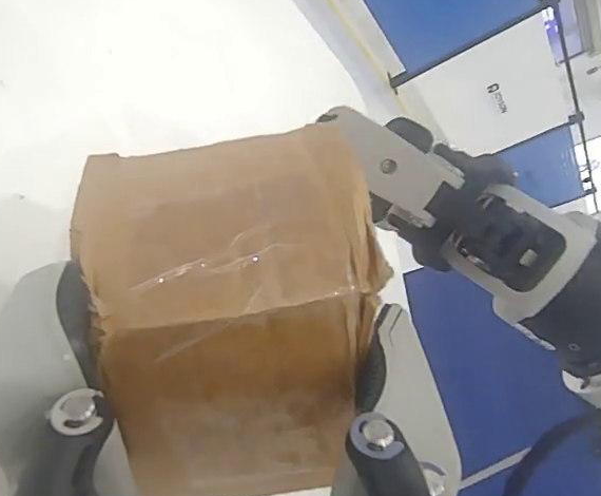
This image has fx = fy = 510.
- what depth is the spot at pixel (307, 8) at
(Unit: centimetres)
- 300.8 cm
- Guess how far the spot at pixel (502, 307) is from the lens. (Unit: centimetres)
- 22.3 cm
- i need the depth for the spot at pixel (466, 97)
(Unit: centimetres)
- 439.5 cm
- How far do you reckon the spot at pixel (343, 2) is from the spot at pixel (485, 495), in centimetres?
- 354.3 cm
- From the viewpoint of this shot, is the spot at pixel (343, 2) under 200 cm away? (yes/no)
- no
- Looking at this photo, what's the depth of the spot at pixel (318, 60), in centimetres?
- 56.6 cm
